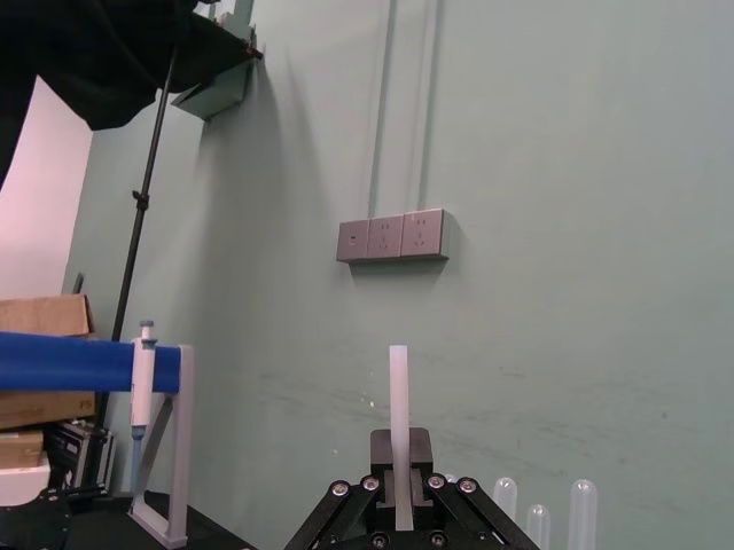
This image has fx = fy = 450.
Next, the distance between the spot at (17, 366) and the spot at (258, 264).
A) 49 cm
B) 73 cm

B

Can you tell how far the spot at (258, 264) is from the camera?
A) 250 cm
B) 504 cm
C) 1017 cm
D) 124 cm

D

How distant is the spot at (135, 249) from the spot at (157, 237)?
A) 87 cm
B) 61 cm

B

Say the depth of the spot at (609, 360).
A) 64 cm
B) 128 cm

A

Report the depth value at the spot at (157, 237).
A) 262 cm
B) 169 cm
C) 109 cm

B

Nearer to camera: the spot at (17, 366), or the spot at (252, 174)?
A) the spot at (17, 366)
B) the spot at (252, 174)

A

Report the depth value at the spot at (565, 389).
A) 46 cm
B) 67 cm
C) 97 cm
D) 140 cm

B

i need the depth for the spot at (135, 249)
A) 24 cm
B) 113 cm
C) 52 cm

B

